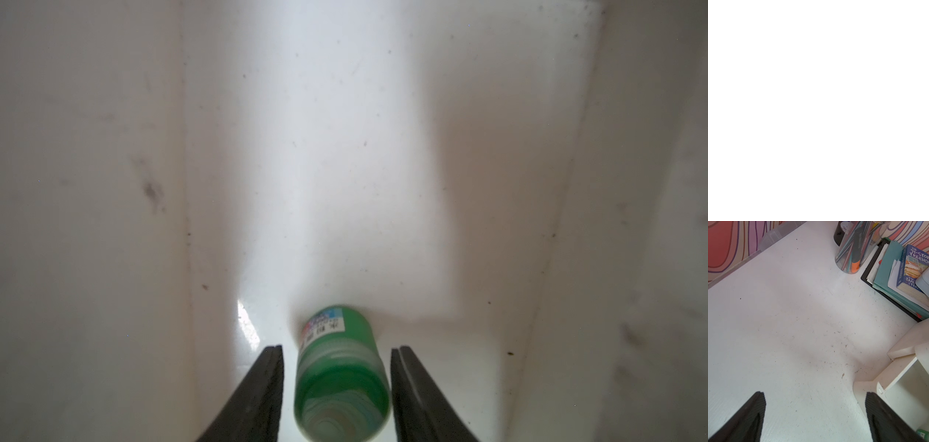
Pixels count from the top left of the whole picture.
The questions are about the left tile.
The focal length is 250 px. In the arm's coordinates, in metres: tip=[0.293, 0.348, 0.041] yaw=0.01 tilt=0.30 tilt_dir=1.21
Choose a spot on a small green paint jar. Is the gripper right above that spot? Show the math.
Small green paint jar: at (341, 381)
Going straight down, the gripper lands at: (343, 361)
Error right in the image ≈ -0.002 m
Error up in the image ≈ 0.003 m
Image right, in the arm's axes = (cos(yaw), sin(yaw)) = (cos(0.01), sin(0.01)) = (1.000, 0.010)
Image up, in the arm's axes = (-sin(yaw), cos(yaw)) = (-0.010, 1.000)
Move = error right × image right + error up × image up = -0.002 × (1.000, 0.010) + 0.003 × (-0.010, 1.000) = (-0.002, 0.003) m
Target = tip + move = (0.293, 0.348) + (-0.002, 0.003) = (0.291, 0.351) m
Length of the move = √((-0.002)² + 0.003²) = 0.004 m
Lined up (within 0.02 m)? 0.004 < 0.02, so yes
